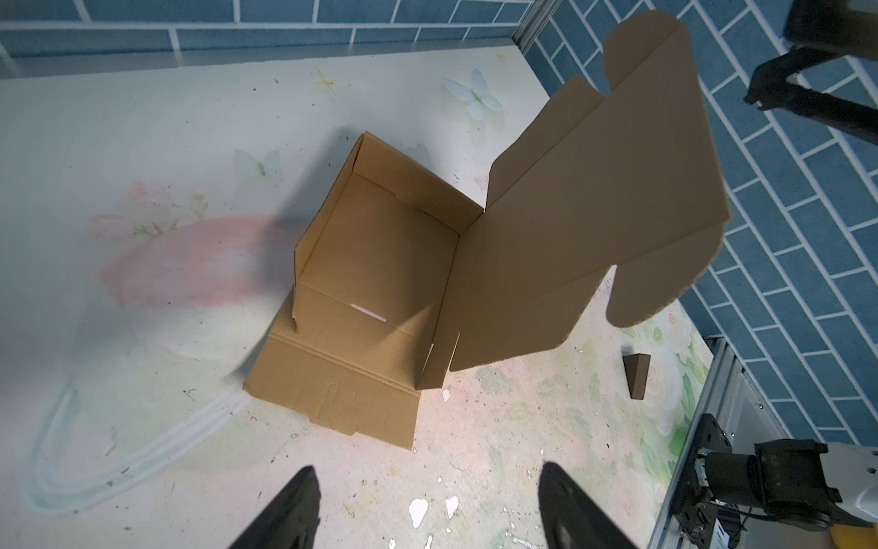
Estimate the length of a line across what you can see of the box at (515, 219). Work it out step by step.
Physical span ≈ 32.2 cm
Edges: (255, 363), (706, 115)
Span in pixels = √((706 − 255)² + (363 − 115)²) = 515 px
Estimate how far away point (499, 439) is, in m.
0.332
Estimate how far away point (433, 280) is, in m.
0.347
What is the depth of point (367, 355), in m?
0.289
